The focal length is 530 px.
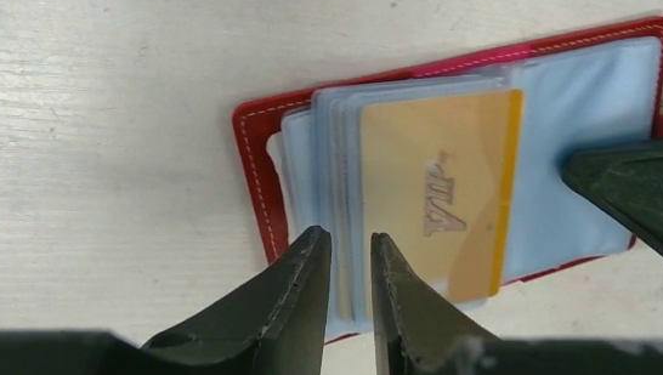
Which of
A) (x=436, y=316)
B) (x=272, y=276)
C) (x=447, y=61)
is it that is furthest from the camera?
(x=447, y=61)

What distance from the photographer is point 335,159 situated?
0.561ft

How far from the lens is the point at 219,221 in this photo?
0.178 meters

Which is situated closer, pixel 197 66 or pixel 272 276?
pixel 272 276

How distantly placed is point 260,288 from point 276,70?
8.1 centimetres

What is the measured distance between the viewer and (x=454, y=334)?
76 millimetres

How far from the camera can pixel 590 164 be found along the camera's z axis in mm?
188

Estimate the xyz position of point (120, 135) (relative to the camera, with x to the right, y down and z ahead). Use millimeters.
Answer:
(-61, -15, 157)

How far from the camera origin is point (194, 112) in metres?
0.159

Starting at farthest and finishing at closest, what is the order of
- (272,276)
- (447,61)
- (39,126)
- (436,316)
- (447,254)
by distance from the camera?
(447,254) → (447,61) → (39,126) → (272,276) → (436,316)

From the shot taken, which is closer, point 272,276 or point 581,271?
point 272,276

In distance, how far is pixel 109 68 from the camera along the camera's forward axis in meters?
0.148

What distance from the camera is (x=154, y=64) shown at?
0.493ft

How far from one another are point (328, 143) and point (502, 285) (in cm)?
10.5

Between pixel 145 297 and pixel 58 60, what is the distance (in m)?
0.083

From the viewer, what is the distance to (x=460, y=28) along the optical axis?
6.59 inches

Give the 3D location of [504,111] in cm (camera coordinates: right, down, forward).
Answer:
(6.0, -2.6, 17.7)

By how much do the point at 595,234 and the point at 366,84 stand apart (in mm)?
124

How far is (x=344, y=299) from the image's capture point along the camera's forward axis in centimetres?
19.4

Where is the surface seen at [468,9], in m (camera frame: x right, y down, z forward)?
(0.044, -0.057, 0.165)

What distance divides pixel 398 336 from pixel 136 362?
45mm

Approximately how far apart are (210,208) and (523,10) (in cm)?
12.3

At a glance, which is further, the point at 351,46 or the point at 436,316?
the point at 351,46
